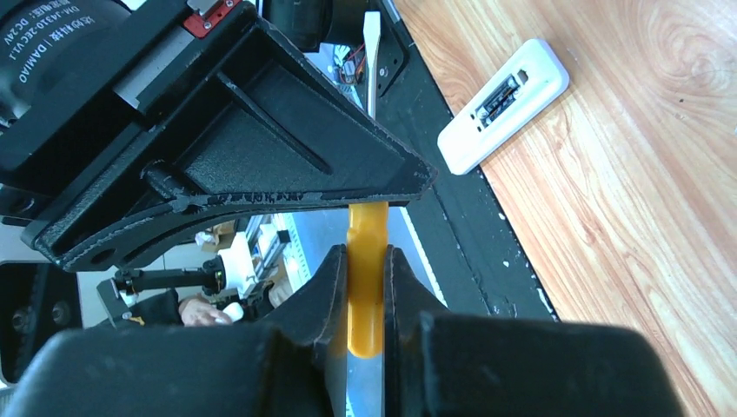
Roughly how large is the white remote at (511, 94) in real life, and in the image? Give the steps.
Actual size ≈ 12.8 cm
Edge pixels: (442, 154), (556, 56)
Apparent size = sqrt((556 - 442)^2 + (154 - 56)^2) = 150 px
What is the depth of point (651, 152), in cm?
23.7
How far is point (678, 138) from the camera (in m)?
0.225
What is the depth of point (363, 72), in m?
0.482
